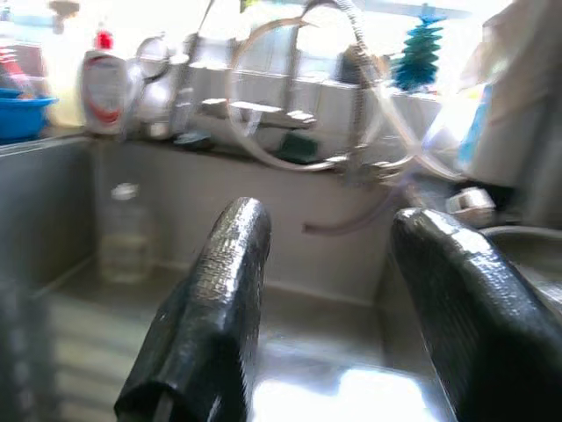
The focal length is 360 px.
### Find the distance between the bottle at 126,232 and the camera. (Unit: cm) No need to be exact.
around 56 centimeters

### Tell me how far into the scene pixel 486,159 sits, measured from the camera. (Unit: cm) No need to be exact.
around 45 centimeters

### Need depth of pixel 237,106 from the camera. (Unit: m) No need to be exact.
around 0.55 meters

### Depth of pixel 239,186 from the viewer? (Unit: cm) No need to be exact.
around 59 centimeters

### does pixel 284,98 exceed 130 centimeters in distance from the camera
no

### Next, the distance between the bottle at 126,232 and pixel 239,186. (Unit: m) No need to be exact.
around 0.20 meters

